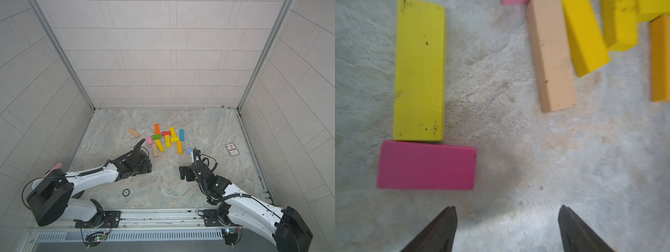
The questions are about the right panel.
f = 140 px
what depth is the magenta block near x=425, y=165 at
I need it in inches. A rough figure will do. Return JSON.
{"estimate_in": 4}
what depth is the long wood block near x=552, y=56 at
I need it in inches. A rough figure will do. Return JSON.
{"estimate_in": 5}
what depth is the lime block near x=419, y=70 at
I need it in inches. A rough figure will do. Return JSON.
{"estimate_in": 4}
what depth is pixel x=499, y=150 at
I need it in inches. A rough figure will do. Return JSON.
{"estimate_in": 5}
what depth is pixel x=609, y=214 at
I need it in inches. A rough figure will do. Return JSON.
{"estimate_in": 5}
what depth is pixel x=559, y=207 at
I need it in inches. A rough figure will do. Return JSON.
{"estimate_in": 5}
